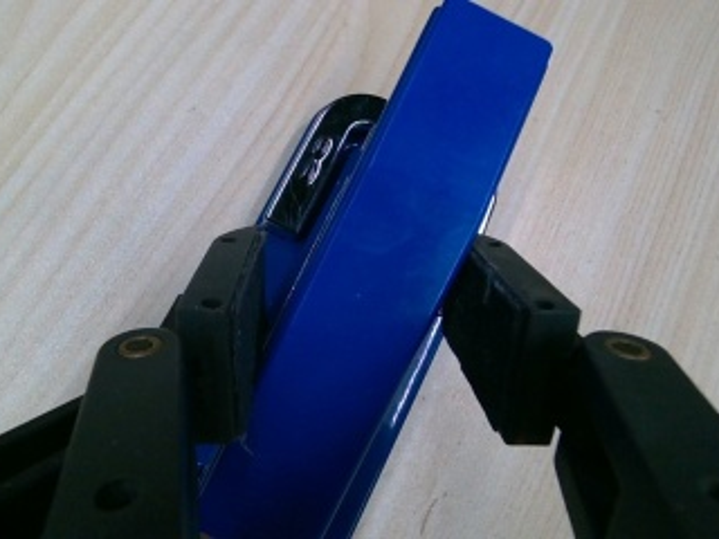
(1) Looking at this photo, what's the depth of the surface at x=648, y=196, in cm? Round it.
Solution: Somewhere near 17cm.
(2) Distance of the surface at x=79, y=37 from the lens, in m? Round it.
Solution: About 0.14m.
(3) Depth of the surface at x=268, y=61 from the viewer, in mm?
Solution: The surface at x=268, y=61 sits about 149mm away.
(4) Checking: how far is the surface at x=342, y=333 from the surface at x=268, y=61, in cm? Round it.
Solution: I'd say 10cm.
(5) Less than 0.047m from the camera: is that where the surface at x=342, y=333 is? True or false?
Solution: False.
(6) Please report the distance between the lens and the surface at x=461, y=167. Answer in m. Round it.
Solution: Estimated at 0.10m.
